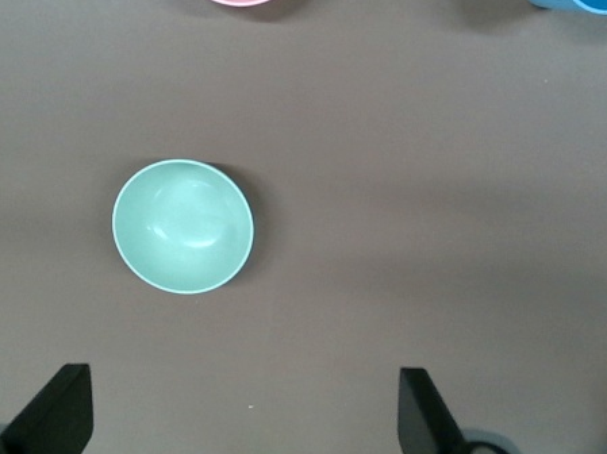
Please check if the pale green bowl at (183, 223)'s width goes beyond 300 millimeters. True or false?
False

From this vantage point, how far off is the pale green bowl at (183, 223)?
Its depth is about 545 millimeters.

